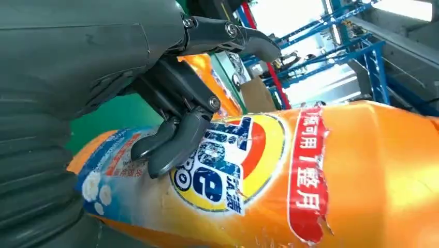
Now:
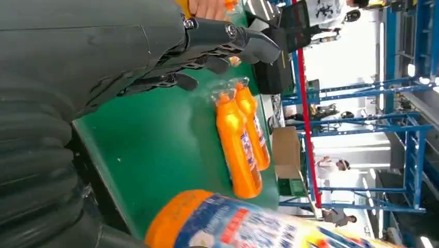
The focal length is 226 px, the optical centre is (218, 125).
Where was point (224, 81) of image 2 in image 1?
hidden
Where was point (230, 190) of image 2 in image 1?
hidden
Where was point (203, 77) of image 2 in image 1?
hidden
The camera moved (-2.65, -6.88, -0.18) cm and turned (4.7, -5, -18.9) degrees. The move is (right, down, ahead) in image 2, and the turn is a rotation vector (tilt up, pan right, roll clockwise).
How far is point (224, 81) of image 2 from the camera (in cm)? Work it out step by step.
Same point in image 1: hidden, so can't triangulate
Estimated depth ≈ 60.5 cm
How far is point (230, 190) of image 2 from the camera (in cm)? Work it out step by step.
Same point in image 1: hidden, so can't triangulate
Estimated depth ≈ 58.6 cm
